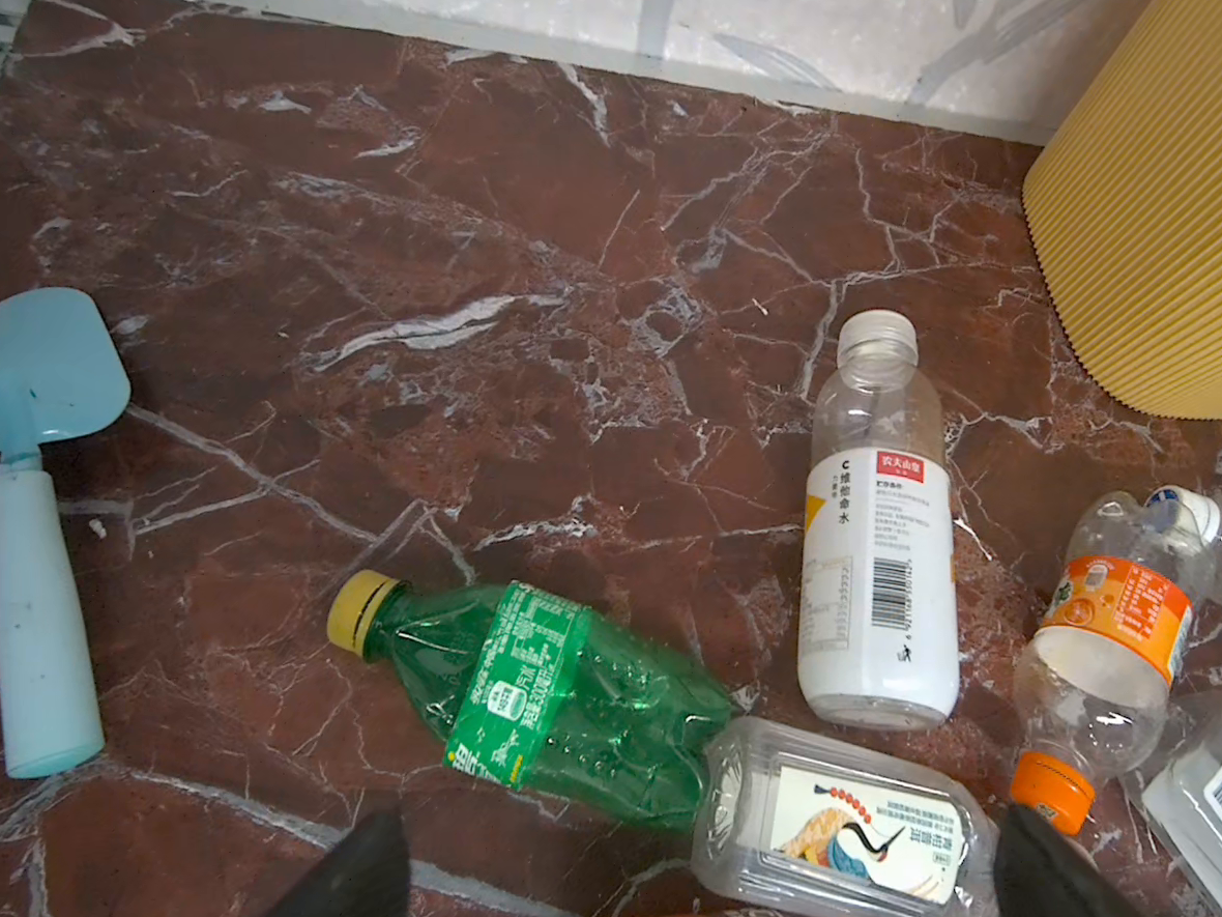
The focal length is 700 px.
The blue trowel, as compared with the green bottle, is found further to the left in the image.
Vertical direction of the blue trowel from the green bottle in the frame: up
